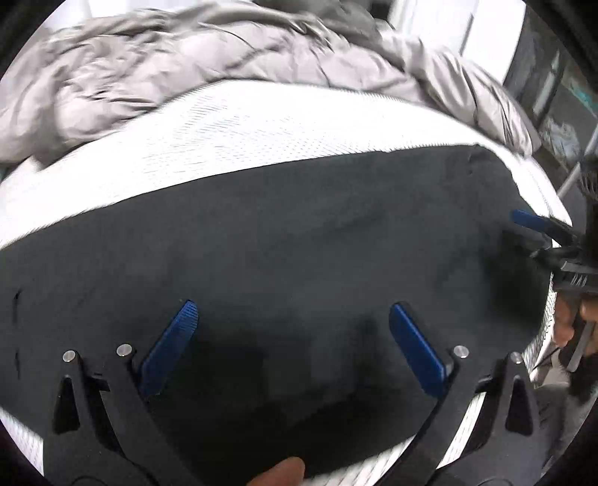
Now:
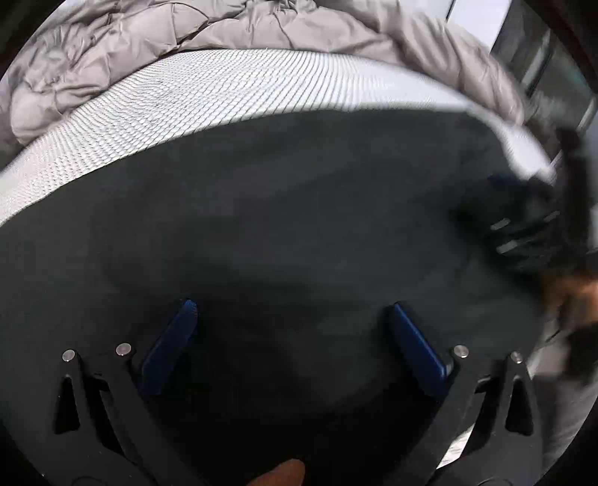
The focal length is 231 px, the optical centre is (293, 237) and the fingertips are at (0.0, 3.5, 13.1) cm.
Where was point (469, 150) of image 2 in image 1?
[481, 180]
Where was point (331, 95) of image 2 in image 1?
[366, 135]
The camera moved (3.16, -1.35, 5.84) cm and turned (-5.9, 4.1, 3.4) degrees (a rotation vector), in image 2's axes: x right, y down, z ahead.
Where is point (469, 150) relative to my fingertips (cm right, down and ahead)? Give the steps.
In image 1: (481, 180)
Lens distortion: too large to triangulate
Depth ≈ 20.7 cm
Right of the camera ≈ 21.5 cm
Down from the camera ≈ -10.6 cm
Offset = (right, down, depth) − fingertips = (21.5, -10.6, 20.7) − (0.0, 3.5, 13.1) = (21.5, -14.1, 7.6) cm
Between the fingers? no
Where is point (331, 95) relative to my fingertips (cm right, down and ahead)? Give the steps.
In image 1: (366, 135)
Lens distortion: too large to triangulate
Depth ≈ 25.2 cm
Right of the camera ≈ 4.9 cm
Down from the camera ≈ -18.0 cm
Offset = (right, down, depth) − fingertips = (4.9, -18.0, 25.2) − (0.0, 3.5, 13.1) = (4.9, -21.5, 12.1) cm
Between the fingers? no
